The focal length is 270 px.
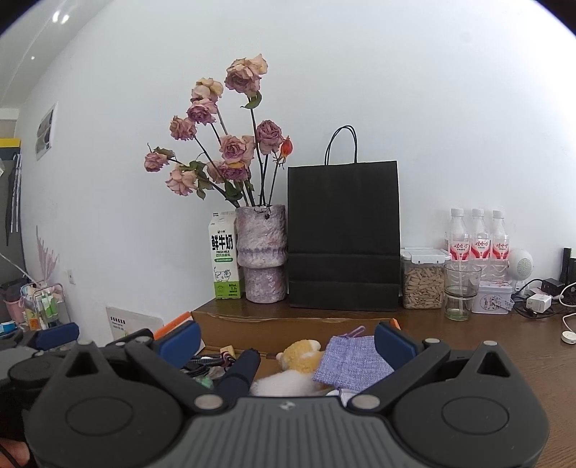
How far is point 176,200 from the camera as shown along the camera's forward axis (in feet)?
2.708

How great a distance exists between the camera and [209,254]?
0.822 m

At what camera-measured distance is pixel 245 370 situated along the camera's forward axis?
27.2 cm

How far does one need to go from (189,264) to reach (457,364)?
0.871 m

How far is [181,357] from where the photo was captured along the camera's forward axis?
10.4 centimetres

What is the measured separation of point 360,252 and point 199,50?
87.0 centimetres

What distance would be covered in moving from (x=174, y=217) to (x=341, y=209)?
569 mm

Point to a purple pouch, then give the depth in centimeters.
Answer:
(354,360), 26.1 centimeters

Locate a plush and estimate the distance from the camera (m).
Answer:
[300, 354], 0.316 m

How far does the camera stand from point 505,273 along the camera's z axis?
1.677ft

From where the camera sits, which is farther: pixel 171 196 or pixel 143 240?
pixel 143 240

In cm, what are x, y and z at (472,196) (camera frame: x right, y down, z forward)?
(46.5, -16.1, 54.9)

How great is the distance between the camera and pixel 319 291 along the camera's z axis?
606 mm

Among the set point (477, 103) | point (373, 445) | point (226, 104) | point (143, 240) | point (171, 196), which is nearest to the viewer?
point (373, 445)

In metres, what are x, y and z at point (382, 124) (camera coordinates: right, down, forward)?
(0.238, -0.344, 0.589)

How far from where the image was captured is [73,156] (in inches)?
39.56

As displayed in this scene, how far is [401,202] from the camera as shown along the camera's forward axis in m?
0.615

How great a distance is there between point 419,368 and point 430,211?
63.2 cm
